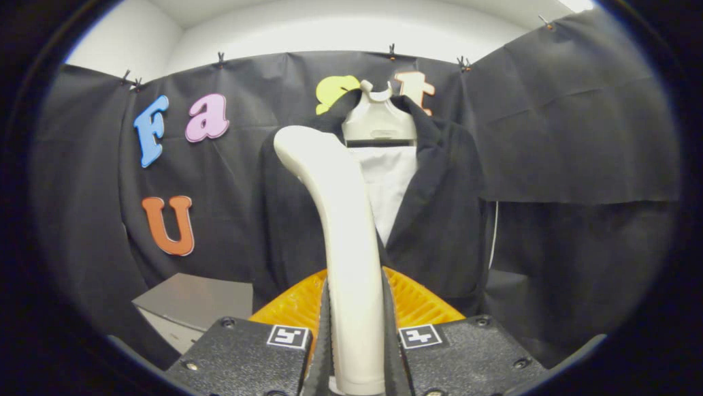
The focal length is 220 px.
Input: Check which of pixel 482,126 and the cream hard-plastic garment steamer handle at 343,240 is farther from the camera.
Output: pixel 482,126
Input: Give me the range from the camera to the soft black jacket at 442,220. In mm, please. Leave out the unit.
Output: 339
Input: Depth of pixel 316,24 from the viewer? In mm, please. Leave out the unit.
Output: 725
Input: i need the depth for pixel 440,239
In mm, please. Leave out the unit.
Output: 338
